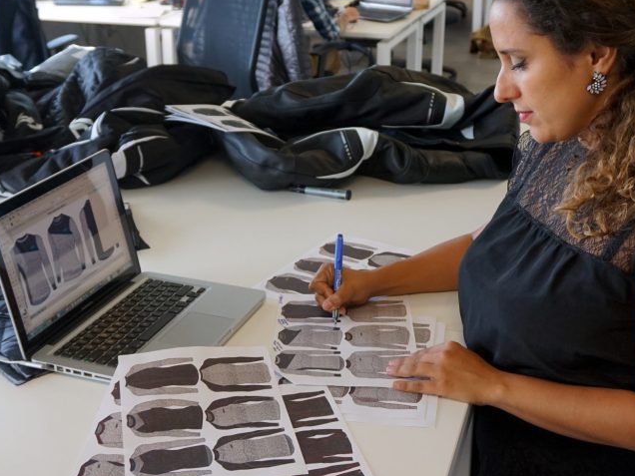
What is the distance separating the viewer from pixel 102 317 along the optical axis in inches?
55.7

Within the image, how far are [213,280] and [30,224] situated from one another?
15.4 inches

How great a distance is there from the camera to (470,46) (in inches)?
281

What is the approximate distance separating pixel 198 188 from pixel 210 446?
1001 millimetres

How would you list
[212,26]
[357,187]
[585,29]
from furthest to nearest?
[212,26]
[357,187]
[585,29]

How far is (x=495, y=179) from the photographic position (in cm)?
209

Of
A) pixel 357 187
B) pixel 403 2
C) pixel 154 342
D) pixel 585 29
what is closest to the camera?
pixel 585 29

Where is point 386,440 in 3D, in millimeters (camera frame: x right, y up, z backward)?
(92, -266, -1154)

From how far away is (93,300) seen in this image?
1.44 metres

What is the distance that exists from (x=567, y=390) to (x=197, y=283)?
658 millimetres

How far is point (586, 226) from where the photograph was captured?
1.18m

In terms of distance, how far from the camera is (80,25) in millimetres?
5157

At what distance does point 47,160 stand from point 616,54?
1.30 m

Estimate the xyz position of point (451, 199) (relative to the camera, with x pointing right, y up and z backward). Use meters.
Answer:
(0.30, 0.09, -1.97)

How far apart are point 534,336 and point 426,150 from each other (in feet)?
3.10

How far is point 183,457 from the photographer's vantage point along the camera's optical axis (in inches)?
43.9

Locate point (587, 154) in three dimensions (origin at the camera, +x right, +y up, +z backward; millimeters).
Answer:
(385, 119, -1224)

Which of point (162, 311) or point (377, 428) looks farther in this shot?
point (162, 311)

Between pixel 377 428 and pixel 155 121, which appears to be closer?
pixel 377 428

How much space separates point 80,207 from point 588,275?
0.78 m

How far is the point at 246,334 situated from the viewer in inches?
55.2

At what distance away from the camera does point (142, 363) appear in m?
1.29

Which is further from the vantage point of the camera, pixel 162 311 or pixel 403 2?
pixel 403 2
